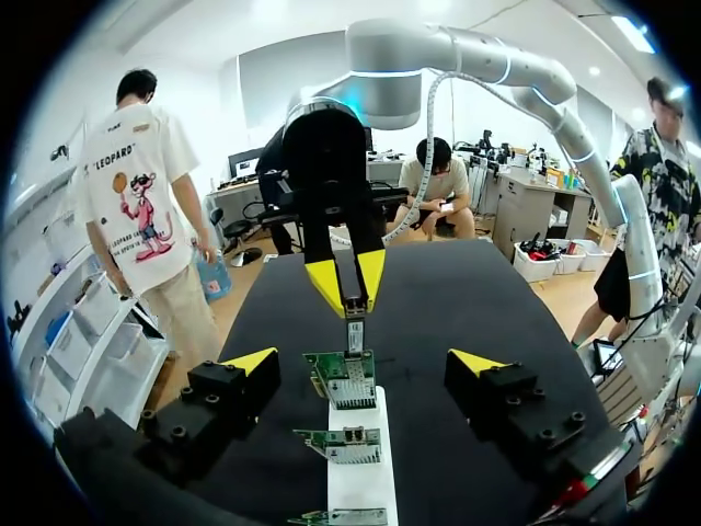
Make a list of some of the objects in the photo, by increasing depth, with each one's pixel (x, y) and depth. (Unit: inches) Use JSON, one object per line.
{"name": "green circuit board", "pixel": [349, 445], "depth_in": 6.0}
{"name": "green circuit board", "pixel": [348, 382], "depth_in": 9.0}
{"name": "grey desk", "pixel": [524, 206], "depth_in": 57.4}
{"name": "white storage bin", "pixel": [530, 270], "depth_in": 57.4}
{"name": "blue water jug", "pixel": [216, 283], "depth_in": 66.4}
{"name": "black office chair", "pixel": [234, 232], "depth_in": 79.5}
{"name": "computer monitor", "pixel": [243, 164], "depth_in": 96.2}

